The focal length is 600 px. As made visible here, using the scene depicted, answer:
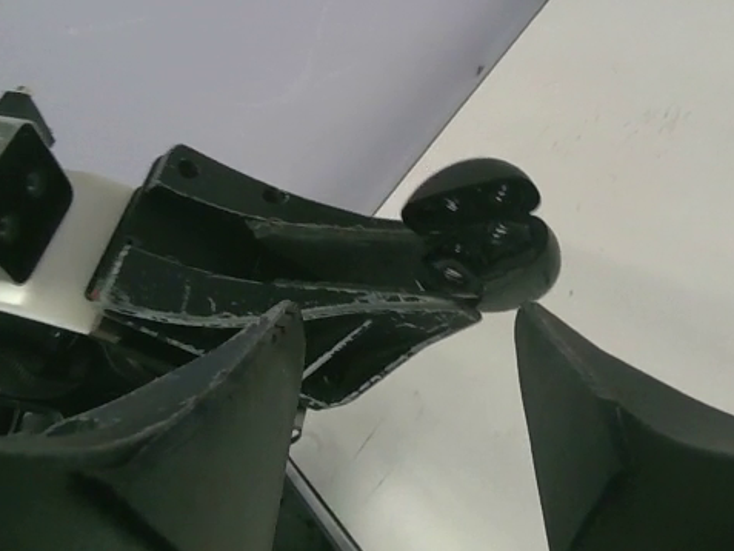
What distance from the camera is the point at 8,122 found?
18.7cm

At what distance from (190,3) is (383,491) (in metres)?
0.507

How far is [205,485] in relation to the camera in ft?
0.276

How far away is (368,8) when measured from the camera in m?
0.713

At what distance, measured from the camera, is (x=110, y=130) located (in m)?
0.618

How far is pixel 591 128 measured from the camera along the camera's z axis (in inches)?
23.08

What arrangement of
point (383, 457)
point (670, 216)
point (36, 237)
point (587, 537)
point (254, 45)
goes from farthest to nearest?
point (254, 45) → point (383, 457) → point (670, 216) → point (36, 237) → point (587, 537)

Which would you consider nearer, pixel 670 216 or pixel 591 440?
pixel 591 440

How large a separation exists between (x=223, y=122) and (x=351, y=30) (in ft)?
0.629

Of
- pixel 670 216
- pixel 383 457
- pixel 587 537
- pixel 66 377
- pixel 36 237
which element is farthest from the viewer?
pixel 383 457

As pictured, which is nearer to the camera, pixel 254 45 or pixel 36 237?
pixel 36 237

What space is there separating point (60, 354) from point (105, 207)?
0.283 ft

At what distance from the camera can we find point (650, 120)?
0.547 metres

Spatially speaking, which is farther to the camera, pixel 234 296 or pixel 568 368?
pixel 234 296

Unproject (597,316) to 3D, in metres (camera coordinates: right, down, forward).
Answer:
(0.188, 0.033, 0.474)

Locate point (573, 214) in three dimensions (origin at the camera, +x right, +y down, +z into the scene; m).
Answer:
(0.193, -0.057, 0.544)

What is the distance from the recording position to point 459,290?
196 mm

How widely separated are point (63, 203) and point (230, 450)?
0.495ft

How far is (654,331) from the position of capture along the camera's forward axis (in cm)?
43.8

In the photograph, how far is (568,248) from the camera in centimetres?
52.6

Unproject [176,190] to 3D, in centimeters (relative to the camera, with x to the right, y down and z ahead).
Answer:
(-6.7, -3.1, 21.7)

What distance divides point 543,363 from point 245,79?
0.623m

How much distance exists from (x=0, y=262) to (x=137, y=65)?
483mm
